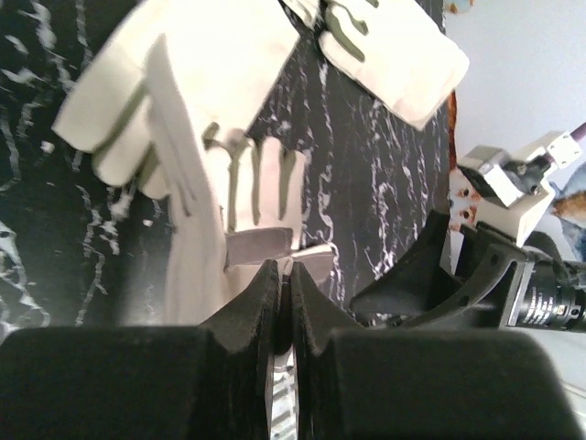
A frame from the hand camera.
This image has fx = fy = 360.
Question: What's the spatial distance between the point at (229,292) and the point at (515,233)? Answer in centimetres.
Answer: 21.1

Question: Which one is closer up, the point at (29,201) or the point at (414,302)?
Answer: point at (29,201)

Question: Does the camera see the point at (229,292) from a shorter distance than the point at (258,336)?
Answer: no

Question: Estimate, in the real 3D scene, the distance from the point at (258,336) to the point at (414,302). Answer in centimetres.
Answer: 28.4

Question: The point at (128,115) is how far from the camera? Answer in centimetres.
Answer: 27.7

